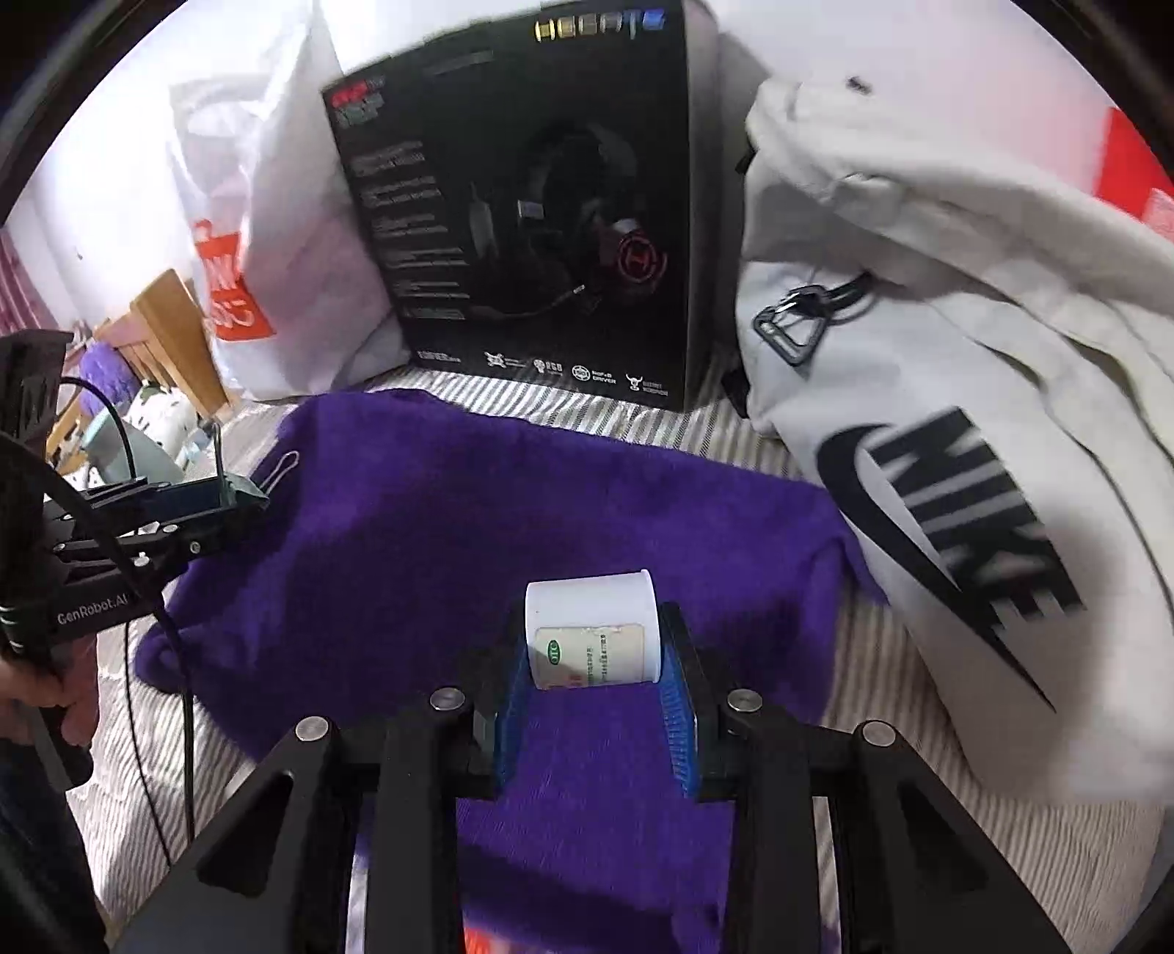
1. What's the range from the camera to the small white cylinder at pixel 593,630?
I'd say 0.096 m.
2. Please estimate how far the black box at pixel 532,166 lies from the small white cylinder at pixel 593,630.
Estimated: 0.204 m.
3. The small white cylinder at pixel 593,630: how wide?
0.029 m
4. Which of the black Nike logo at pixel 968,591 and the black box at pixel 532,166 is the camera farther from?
The black box is deeper.
